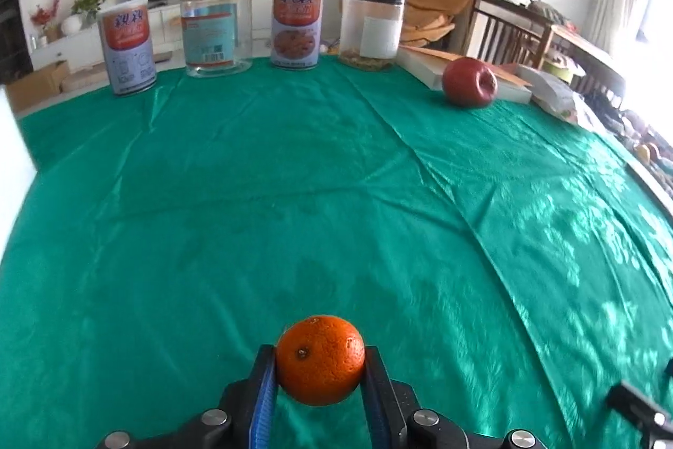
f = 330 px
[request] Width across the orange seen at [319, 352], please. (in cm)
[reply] 3.0 cm
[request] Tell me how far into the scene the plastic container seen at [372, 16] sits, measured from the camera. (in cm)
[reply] 32.4 cm
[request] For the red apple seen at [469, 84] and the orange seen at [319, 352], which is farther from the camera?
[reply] the red apple
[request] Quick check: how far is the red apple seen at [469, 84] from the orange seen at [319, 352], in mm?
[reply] 356 mm
